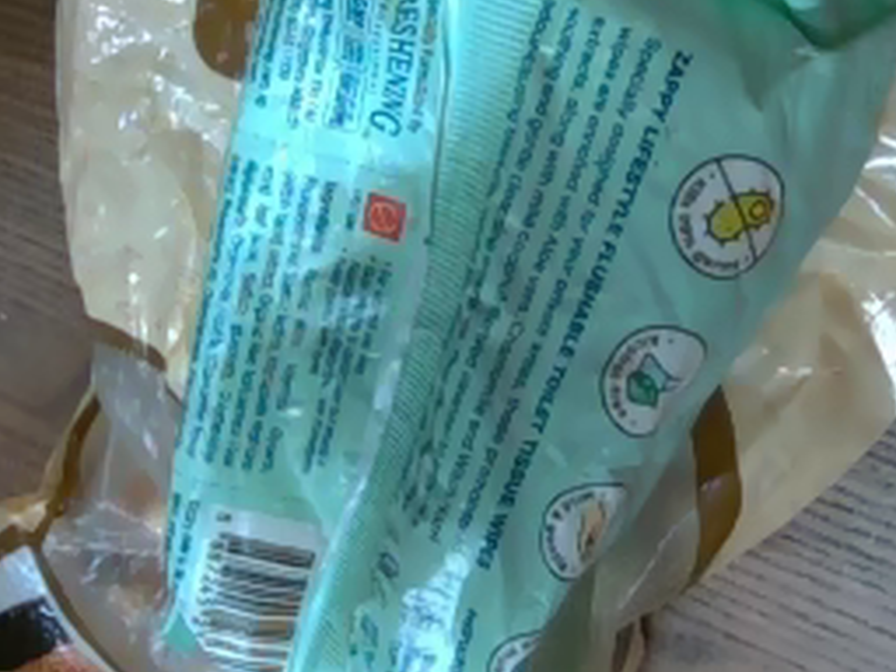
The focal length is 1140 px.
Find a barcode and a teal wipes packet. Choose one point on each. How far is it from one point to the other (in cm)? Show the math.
Barcode: at (257, 568), depth ~ 15.0 cm
Teal wipes packet: at (561, 99), depth ~ 12.0 cm
Offset in the image plane ~ 6.9 cm
Depth offset = 15.0 - 12.0 = 3.0 cm
Straight-line distance = sqrt(offset in the image plane**2 + depth offset**2) = sqrt(6.9**2 + 3.0**2) = 7.5 cm
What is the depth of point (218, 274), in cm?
14.3
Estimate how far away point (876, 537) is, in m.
0.159
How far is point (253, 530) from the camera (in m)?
0.149
